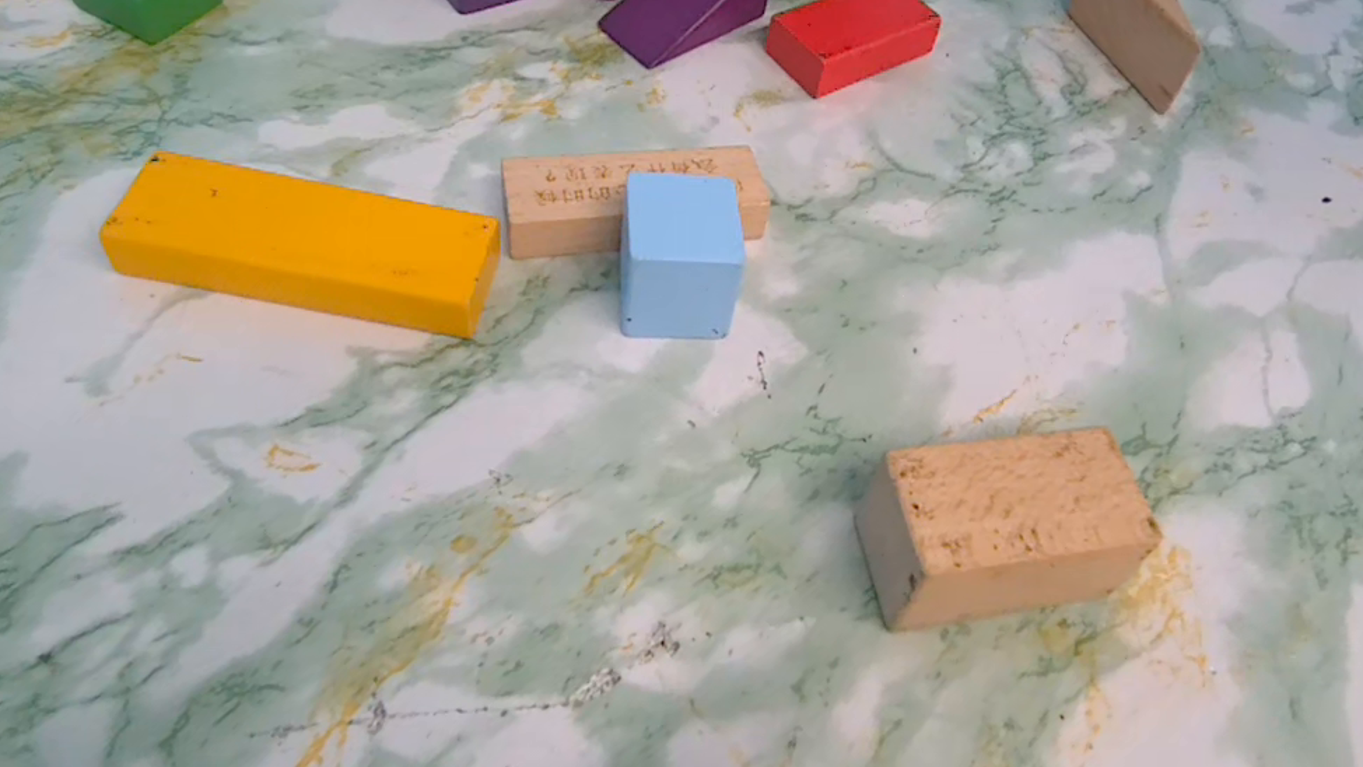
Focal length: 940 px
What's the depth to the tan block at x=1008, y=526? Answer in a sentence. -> The camera is 8.2 inches from the tan block at x=1008, y=526.
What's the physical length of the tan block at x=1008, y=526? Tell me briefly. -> Best guess, 2.6 inches.
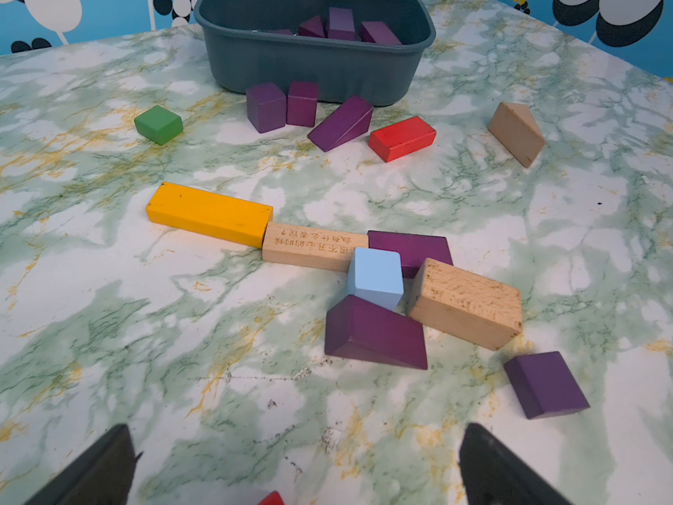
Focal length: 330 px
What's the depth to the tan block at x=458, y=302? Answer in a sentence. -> The camera is 8.0 inches from the tan block at x=458, y=302.
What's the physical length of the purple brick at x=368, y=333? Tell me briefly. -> Best guess, 2.5 inches.
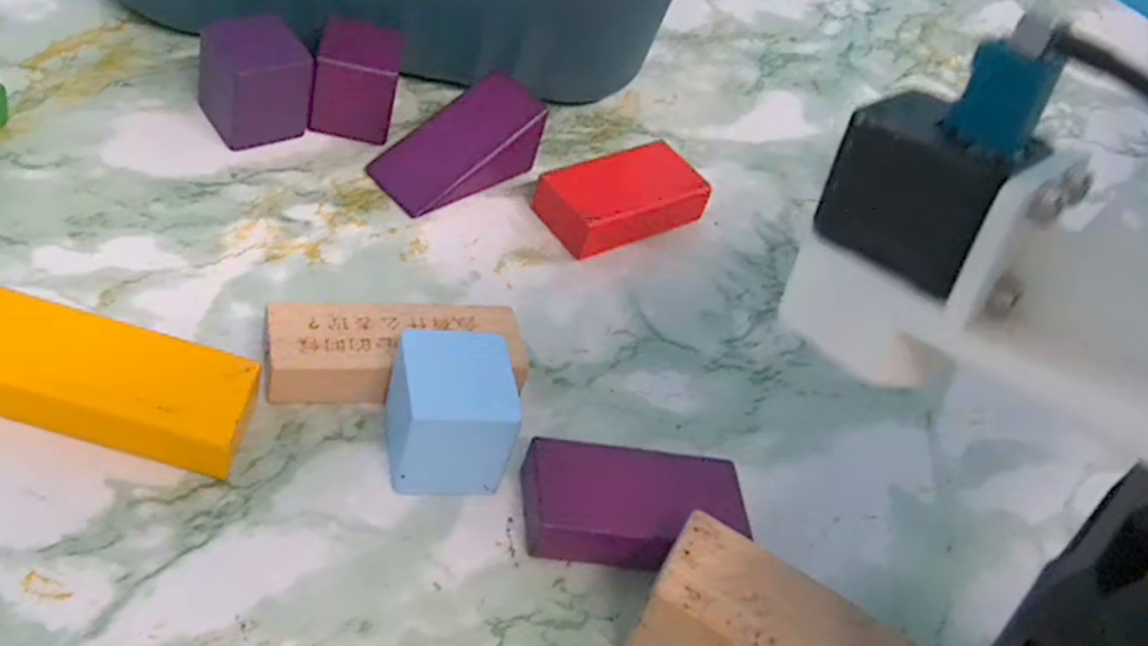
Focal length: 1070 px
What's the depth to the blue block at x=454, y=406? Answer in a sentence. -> The camera is 11.9 inches from the blue block at x=454, y=406.
